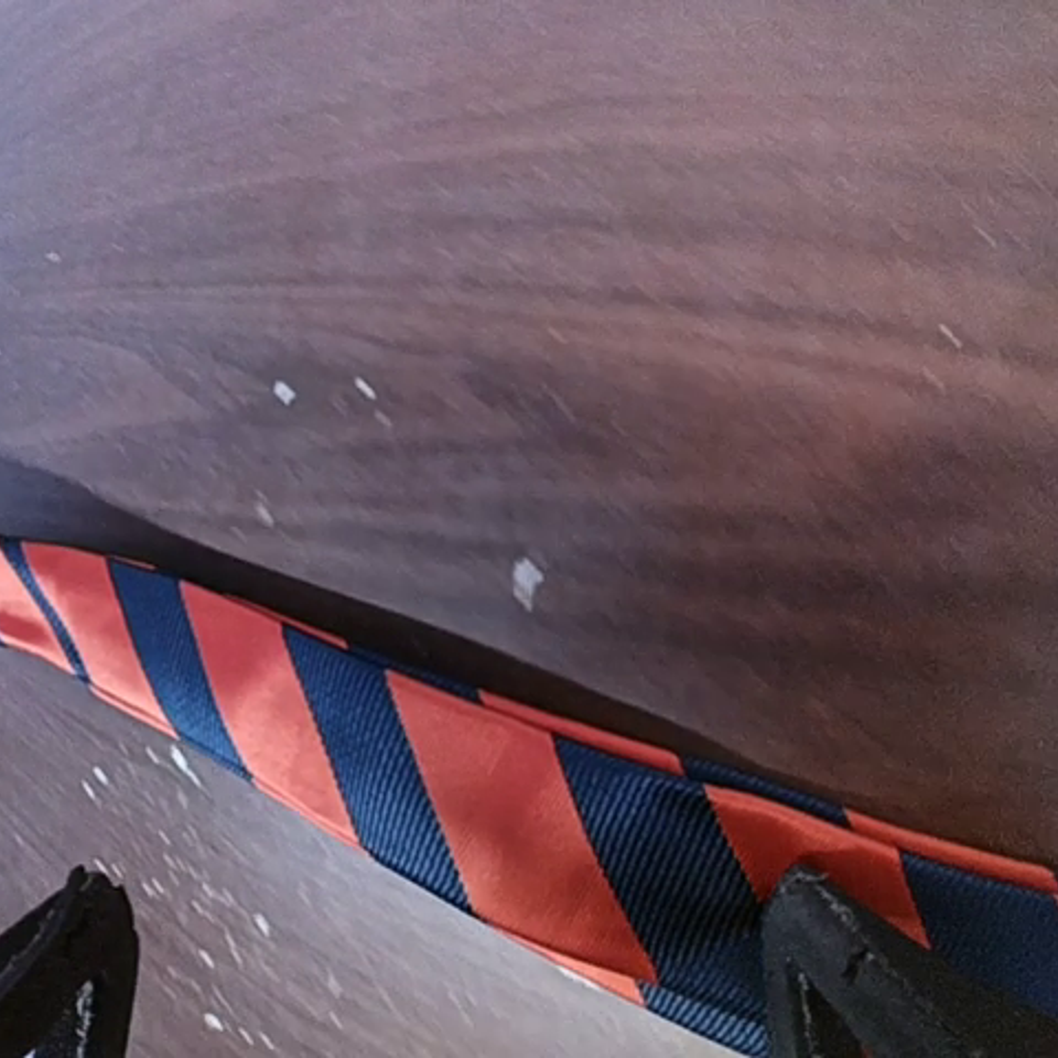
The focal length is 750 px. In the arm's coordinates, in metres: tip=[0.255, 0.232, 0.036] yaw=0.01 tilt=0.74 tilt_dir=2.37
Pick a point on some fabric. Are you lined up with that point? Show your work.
Fabric: pixel (627, 858)
Going straight down, the gripper lands at: (516, 876)
Error right in the picture ≈ 0.017 m
Error up in the picture ≈ 0.005 m
Picture right, in the arm's axes = (cos(yaw), sin(yaw)) = (cos(0.01), sin(0.01)) = (1.000, 0.010)
Picture up, in the arm's axes = (-sin(yaw), cos(yaw)) = (-0.010, 1.000)
Move = error right × picture right + error up × picture up = 0.017 × (1.000, 0.010) + 0.005 × (-0.010, 1.000) = (0.017, 0.005) m
Target = tip + move = (0.255, 0.232) + (0.017, 0.005) = (0.272, 0.237) m
Length of the move = √(0.017² + 0.005²) = 0.018 m
Lined up (within 0.02 m)? 0.018 < 0.02, so yes
